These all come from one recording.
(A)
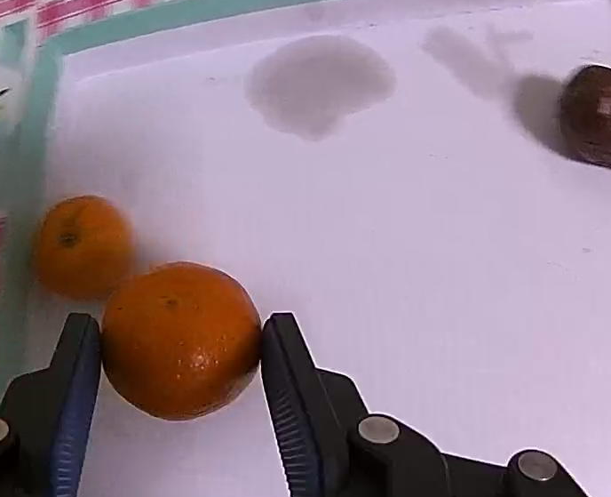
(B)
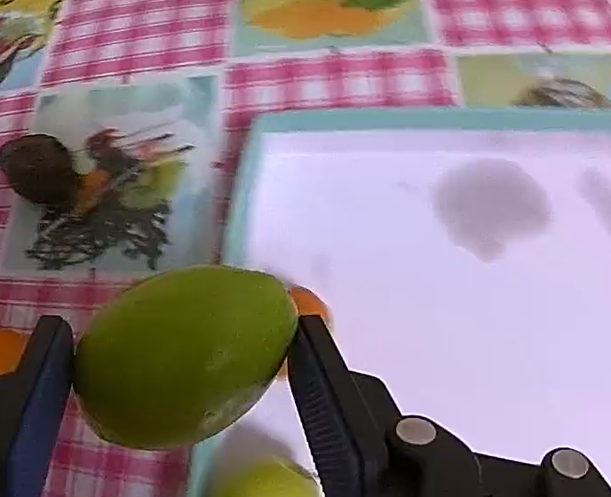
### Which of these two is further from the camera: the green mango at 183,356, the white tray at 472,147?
white tray

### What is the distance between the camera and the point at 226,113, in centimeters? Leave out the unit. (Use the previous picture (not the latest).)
21.3

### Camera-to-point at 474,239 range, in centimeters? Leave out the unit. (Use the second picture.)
24.1

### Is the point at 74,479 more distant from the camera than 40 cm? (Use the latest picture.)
no

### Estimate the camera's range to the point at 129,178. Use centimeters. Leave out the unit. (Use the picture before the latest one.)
20.6

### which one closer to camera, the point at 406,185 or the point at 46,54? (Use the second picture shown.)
point at 406,185

